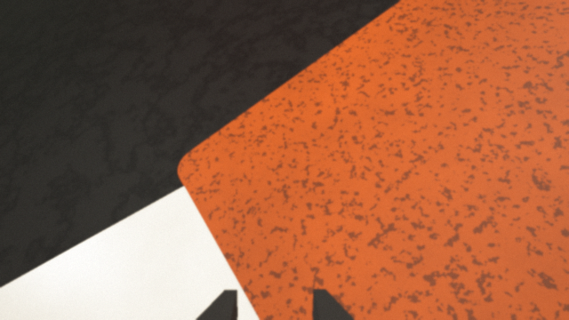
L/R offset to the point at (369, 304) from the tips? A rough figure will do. For the point at (369, 304): 0.04 m right.
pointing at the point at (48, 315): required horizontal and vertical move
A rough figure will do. Approximately 0.12 m left and 0.04 m down.
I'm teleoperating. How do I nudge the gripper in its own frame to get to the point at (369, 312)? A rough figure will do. Go 0.04 m right, 0.01 m down and 0.01 m forward.
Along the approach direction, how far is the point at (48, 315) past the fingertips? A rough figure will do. Estimated 0.05 m.
